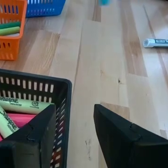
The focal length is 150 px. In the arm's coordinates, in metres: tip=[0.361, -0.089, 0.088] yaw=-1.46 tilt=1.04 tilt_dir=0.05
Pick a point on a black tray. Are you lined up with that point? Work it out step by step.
Black tray: pixel (24, 88)
Spot straight below the gripper: (68, 134)
Error right in the picture ≈ -0.052 m
Error up in the picture ≈ 0.062 m
Picture right, in the arm's axes = (cos(yaw), sin(yaw)) = (cos(-1.46), sin(-1.46)) = (0.111, -0.994)
Picture up, in the arm's axes = (-sin(yaw), cos(yaw)) = (0.994, 0.111)
Move = error right · picture right + error up · picture up = -0.052 · (0.111, -0.994) + 0.062 · (0.994, 0.111) = (0.056, 0.059) m
Goal = tip + move = (0.361, -0.089) + (0.056, 0.059) = (0.417, -0.030) m
Length of the move = √(0.056² + 0.059²) = 0.081 m
Lined up (within 0.02 m)? 0.081 ≥ 0.02, so no
